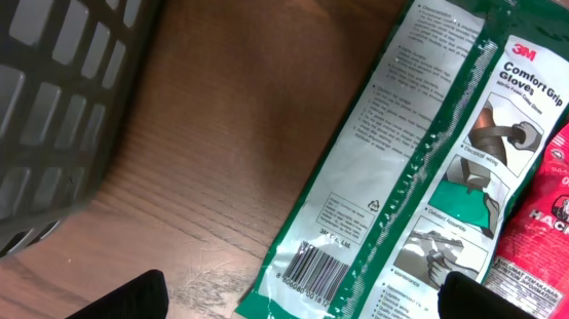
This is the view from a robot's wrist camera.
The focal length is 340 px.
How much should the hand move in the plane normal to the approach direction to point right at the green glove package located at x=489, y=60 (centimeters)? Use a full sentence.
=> Aligning the claw with the green glove package located at x=489, y=60 in the gripper's own frame takes 12.8 centimetres to the right and 4.4 centimetres up.
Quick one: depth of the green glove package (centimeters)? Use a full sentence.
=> The z-distance from the camera to the green glove package is 22.1 centimetres.
